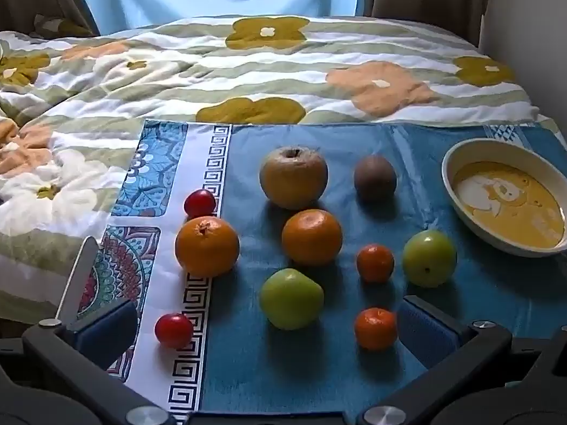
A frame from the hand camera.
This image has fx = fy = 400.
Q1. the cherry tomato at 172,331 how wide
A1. 0.032 m

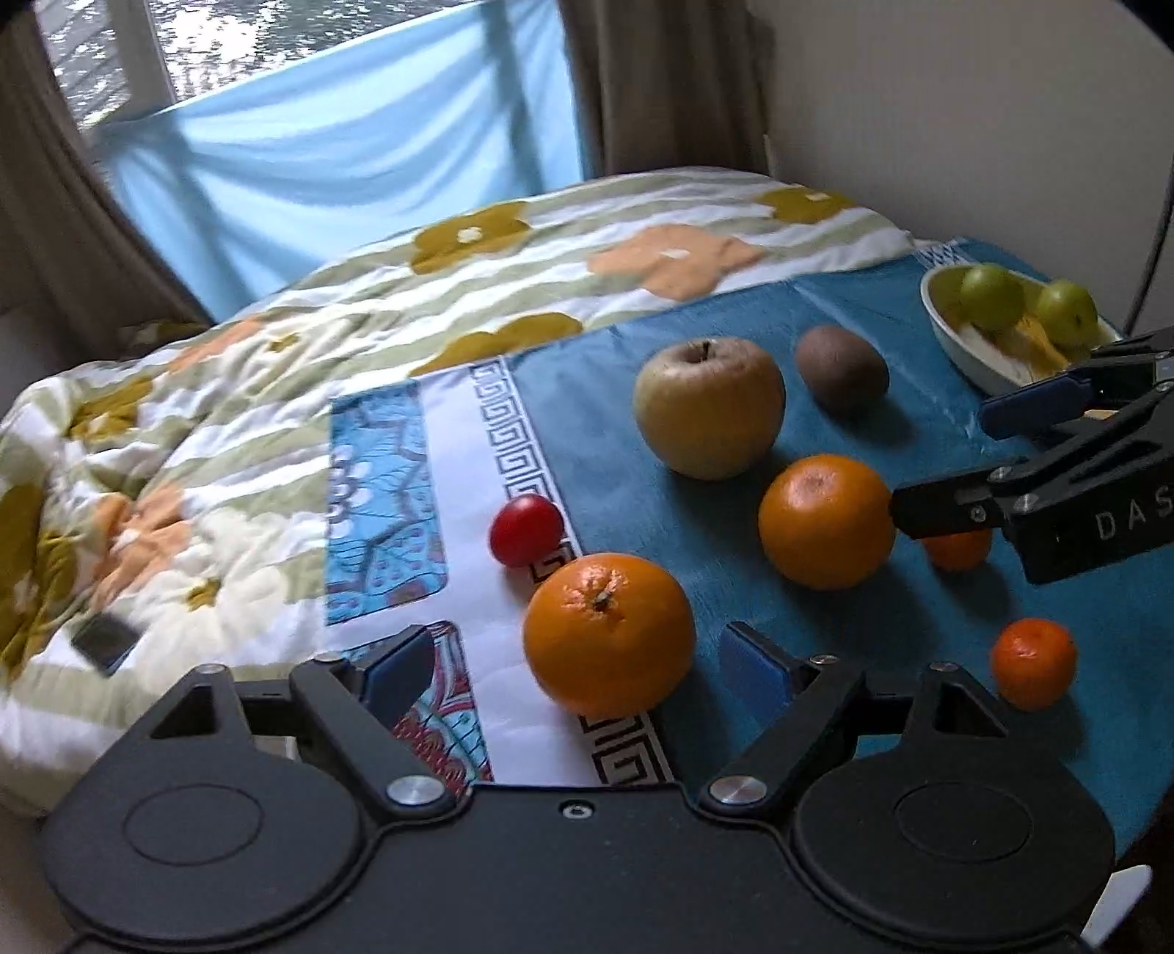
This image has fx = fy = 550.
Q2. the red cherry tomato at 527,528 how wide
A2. 0.034 m

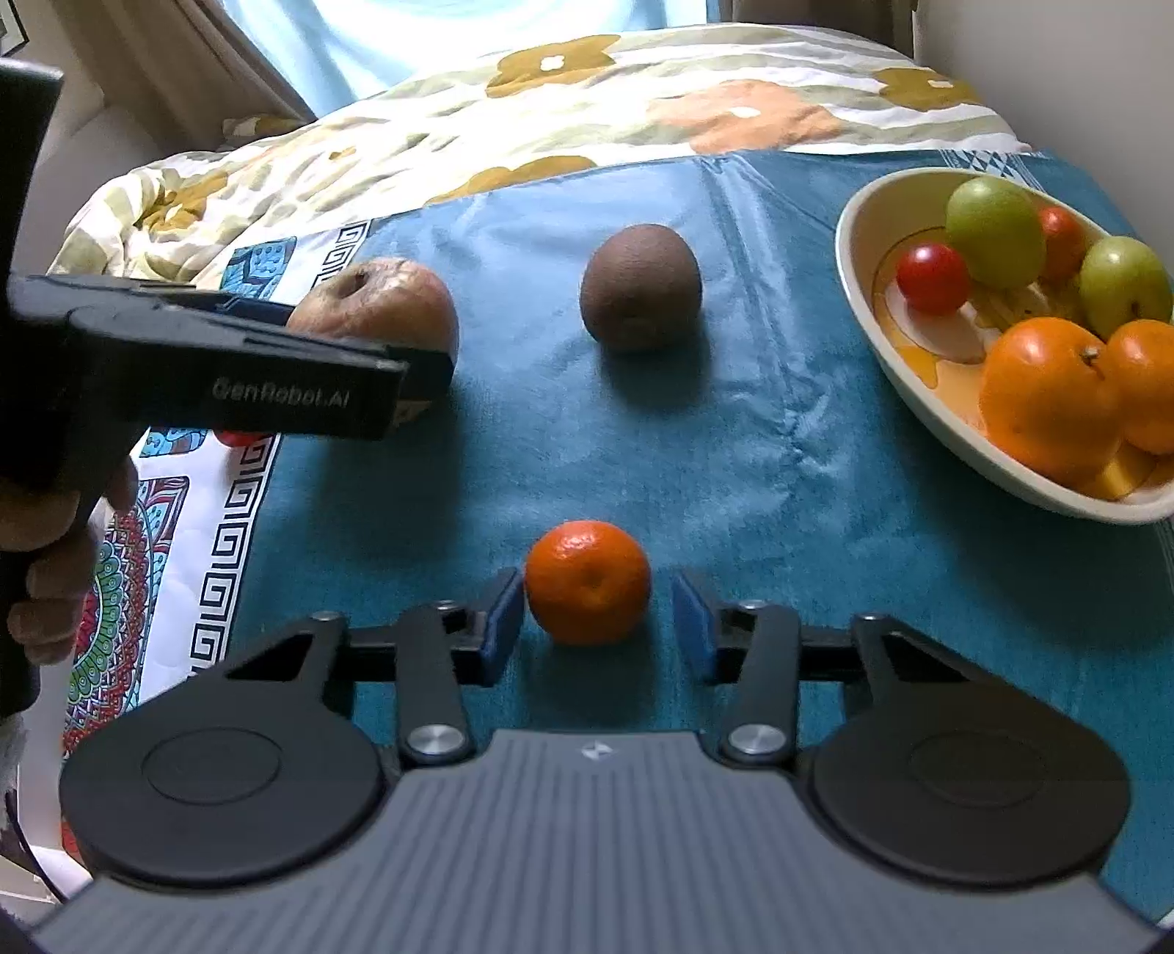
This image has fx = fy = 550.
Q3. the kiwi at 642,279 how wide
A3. 0.047 m

